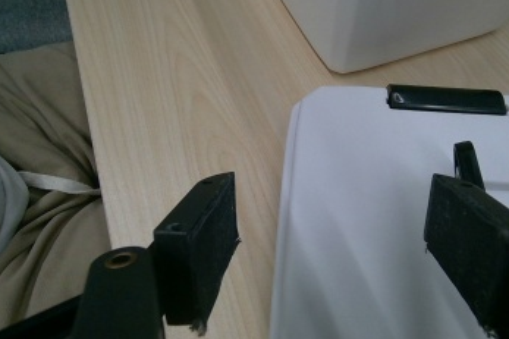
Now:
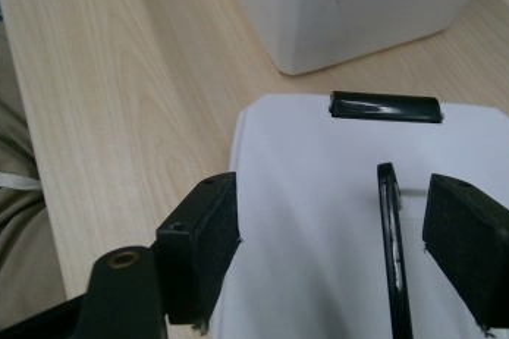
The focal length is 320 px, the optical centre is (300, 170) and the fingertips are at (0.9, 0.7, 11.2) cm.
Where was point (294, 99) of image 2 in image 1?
[349, 90]
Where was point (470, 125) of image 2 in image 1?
out of view
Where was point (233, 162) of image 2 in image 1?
[290, 152]
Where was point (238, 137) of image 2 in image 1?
[292, 128]
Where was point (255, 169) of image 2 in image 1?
[308, 160]
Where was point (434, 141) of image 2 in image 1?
[500, 134]
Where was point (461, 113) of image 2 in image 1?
out of view
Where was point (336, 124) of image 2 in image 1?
[393, 115]
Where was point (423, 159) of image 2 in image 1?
[488, 151]
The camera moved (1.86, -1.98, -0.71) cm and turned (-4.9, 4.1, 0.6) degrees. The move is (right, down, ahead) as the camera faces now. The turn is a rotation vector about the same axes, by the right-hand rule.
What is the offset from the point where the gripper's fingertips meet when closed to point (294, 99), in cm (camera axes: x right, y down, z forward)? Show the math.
In image 1: (349, 90)
Lens distortion: small
With the camera's turn undone = (349, 90) rotated by (4.9, -4.1, -0.6) degrees = (326, 61)
Shift in y = 61 - 99 = -38 px
Pixels from centre = 61 - 170 = -109 px
Depth = (focal length * move down - pixels from centre * move ahead) / shift = (320 * (-1.98) - (-109) * (-0.71)) / (-38) = (-633.6 - 77.39) / (-38) = -710.99 / (-38) = 18.7 cm
Right of the camera = (x - centre x) * depth / focal length = (294 - 300) * 18.7 / 320 = -0.4 cm
Down from the camera = (y - centre y) * depth / focal length = (99 - 170) * 18.7 / 320 = -4.1 cm
From the fingertips = (right, down, depth) - fingertips = (-0.4, -4.1, 18.7) - (0.9, 0.7, 11.2) = (-1.3, -4.8, 7.5) cm
Would the fingertips close on that exact spot? no
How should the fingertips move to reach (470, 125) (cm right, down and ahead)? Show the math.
In image 1: out of view, so can't triangulate
Depth by eye ~ 19.6 cm
Right of the camera = (x - centre x) * depth / focal length = (470 - 300) * 19.6 / 320 = 10.4 cm
Down from the camera = (y - centre y) * depth / focal length = (125 - 170) * 19.6 / 320 = -2.8 cm
From the fingertips = (right, down, depth) - fingertips = (10.4, -2.8, 19.6) - (0.9, 0.7, 11.2) = (9.5, -3.5, 8.4) cm
Would the fingertips close on that exact spot? no
